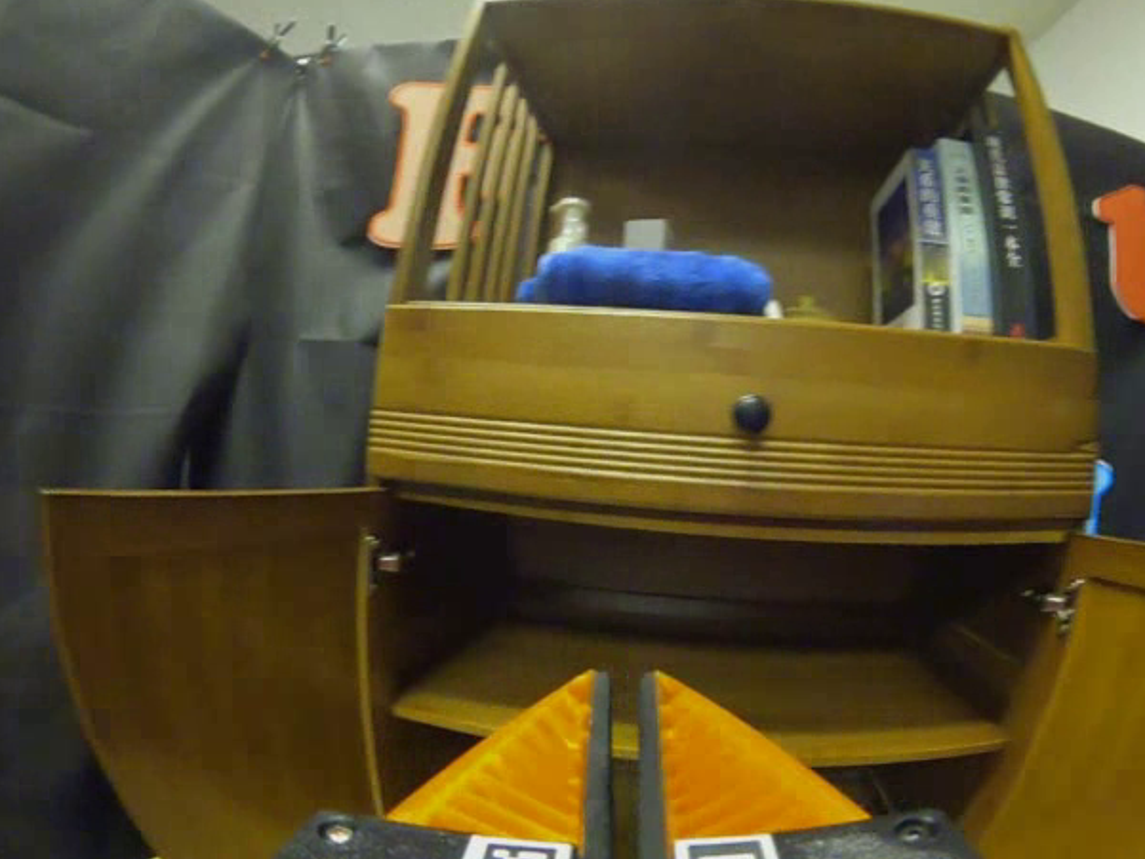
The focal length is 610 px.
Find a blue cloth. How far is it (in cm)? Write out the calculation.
Position in the image: (648, 279)
Edge pixels: (535, 273), (773, 286)
Size in pixels = sqrt((773 - 535)**2 + (286 - 273)**2) = 238 px
Actual size ~ 17.8 cm
Depth = focal length * actual size / size in pixels = 610 * 17.8 / 238 = 45.6 cm
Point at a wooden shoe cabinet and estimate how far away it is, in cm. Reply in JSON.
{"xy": [724, 408], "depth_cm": 39.2}
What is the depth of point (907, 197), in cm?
54.9
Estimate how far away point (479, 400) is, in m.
0.416
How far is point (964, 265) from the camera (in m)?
0.493
